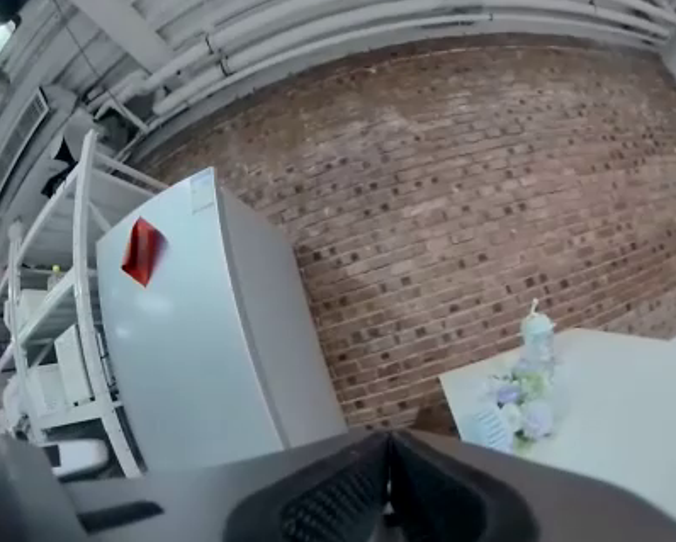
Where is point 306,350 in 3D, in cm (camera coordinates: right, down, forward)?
(-11.9, 28.5, 90.9)

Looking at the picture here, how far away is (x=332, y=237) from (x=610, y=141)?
1.701 m

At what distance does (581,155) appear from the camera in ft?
3.126

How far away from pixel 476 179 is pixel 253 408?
1253mm

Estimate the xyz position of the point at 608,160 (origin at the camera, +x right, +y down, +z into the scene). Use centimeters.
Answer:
(145.0, -69.0, 90.4)

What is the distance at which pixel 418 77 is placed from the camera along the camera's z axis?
123.2cm

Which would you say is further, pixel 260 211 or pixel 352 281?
pixel 260 211

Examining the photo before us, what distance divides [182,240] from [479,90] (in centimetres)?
154.3

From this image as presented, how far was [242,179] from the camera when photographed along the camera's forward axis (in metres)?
1.377

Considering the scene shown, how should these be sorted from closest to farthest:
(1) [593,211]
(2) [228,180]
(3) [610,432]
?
1. (3) [610,432]
2. (1) [593,211]
3. (2) [228,180]

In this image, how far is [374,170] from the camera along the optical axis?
1.202 meters

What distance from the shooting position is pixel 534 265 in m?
0.958

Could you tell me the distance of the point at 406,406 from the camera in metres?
1.019

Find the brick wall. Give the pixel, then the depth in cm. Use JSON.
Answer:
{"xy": [525, 203], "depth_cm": 100.6}

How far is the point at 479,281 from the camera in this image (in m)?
1.015

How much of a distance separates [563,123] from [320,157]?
135.0 cm

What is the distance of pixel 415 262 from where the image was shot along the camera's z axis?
1.097 meters
